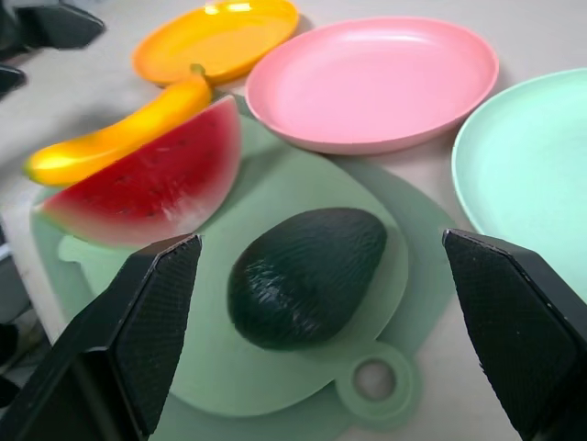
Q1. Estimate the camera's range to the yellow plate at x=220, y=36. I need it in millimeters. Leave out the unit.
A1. 460

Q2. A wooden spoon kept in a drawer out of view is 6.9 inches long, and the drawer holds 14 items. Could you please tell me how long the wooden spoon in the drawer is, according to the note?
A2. The wooden spoon is 6.9 inches long.

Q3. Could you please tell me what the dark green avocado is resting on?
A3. The avocado is resting on a green cutting board.

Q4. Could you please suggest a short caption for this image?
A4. Robot gripper above toy food and colourful plates

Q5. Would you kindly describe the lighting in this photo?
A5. Bright and fairly even

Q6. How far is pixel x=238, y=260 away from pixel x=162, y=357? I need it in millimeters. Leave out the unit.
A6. 105

